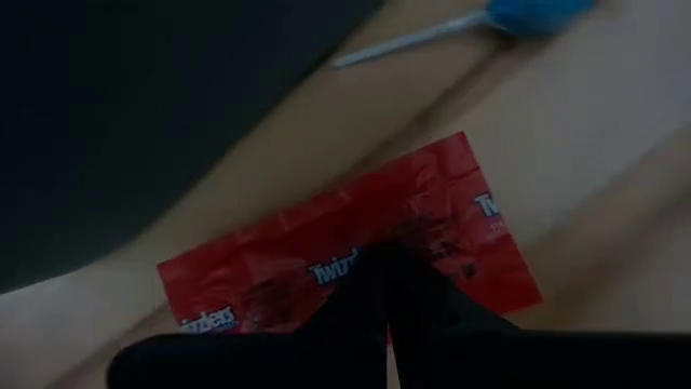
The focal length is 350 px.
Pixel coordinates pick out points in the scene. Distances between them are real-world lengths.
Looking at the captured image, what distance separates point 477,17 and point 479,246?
0.226 ft

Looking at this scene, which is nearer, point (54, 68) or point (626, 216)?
point (54, 68)

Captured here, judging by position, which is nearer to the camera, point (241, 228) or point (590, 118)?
point (590, 118)

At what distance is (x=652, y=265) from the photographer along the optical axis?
0.095 m

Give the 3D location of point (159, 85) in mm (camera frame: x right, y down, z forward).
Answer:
(-45, -26, 82)

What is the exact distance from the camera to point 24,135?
68 mm

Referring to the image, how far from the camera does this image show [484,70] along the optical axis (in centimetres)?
10.6

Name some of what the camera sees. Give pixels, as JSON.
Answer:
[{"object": "flat red packet", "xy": [352, 252]}]

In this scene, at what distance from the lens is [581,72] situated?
0.328 ft

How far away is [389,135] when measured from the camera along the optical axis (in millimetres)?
112

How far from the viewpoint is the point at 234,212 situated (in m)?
0.123

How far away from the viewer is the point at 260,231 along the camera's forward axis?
11.1cm

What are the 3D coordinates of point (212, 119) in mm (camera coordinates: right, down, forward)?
(-42, -24, 109)

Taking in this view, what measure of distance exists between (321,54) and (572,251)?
0.098 meters

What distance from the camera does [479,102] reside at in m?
0.106

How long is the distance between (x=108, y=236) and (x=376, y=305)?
105 mm

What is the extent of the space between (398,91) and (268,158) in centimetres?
4.9
